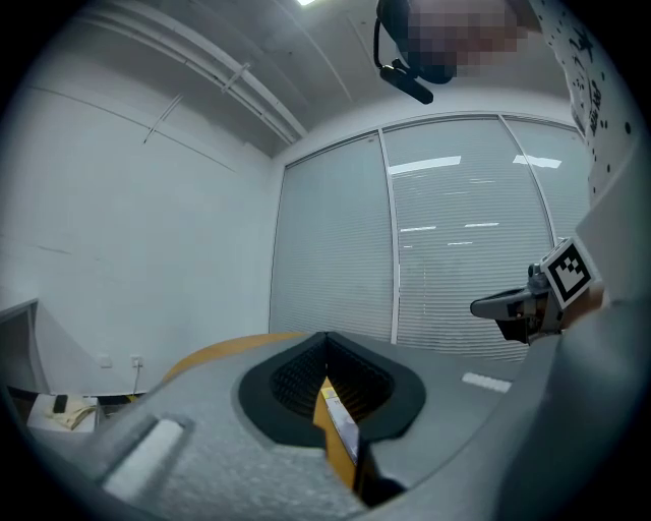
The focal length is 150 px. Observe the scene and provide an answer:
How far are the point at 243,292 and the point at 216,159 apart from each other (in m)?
1.334

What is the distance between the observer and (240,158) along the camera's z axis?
139.3 centimetres

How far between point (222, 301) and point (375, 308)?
1230mm

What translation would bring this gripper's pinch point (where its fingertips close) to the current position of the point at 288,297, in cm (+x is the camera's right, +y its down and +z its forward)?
(-31.6, 28.2, 118.0)

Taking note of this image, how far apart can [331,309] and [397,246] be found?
62.3cm

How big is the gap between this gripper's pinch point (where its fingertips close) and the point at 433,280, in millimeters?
918

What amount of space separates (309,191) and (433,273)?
1.201 m

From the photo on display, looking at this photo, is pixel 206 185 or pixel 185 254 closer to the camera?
pixel 185 254

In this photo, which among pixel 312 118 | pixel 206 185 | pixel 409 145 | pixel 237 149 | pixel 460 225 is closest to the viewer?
pixel 460 225

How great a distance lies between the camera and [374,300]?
93.2cm

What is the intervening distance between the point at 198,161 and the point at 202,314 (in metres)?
1.348

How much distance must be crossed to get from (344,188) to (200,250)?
1282 mm

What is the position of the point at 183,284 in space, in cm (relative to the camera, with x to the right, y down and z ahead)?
(-107.6, 19.5, 93.0)

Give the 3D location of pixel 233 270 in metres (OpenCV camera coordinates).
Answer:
(-0.822, 0.101, 1.278)

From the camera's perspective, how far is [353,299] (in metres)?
1.003

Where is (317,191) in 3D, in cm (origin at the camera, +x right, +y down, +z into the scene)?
(-5.5, -60.5, 131.5)

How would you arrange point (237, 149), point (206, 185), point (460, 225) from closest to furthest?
point (460, 225) < point (206, 185) < point (237, 149)

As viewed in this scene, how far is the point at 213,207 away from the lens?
1157 millimetres

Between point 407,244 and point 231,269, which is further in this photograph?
point 231,269

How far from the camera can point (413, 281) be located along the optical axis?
0.836 metres

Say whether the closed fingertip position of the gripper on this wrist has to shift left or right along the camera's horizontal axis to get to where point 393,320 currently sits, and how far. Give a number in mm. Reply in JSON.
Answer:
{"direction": "right", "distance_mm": 405}

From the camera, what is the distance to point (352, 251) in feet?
3.488

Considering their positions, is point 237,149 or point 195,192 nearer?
point 195,192

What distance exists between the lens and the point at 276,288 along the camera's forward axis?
1.378m

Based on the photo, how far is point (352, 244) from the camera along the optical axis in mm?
1072

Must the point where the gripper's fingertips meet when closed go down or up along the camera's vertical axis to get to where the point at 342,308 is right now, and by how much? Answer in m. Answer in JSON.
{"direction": "down", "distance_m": 0.293}

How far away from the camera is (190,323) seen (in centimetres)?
93.3
